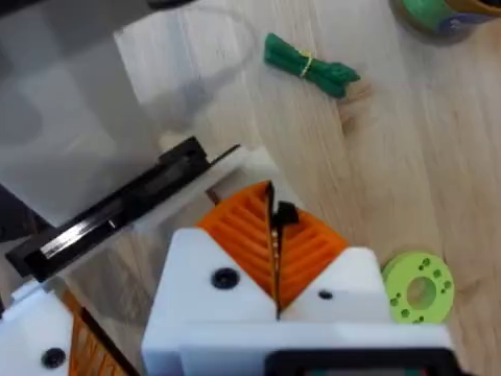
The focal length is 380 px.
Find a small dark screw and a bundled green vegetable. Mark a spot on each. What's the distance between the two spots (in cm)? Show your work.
Small dark screw: at (224, 277), depth: about 14.5 cm
Bundled green vegetable: at (331, 74), depth: about 38.8 cm
Difference across the image: about 16.6 cm
Depth difference = 38.8 - 14.5 = 24.3 cm
Straight-line distance = sqrt(difference across the image^2 + depth difference^2) = sqrt(16.6^2 + 24.3^2) = 29.4 cm
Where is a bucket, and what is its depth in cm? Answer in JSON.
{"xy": [439, 17], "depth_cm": 38.3}
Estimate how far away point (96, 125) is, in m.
0.143
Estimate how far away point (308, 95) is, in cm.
40.8
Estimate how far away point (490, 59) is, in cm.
46.2
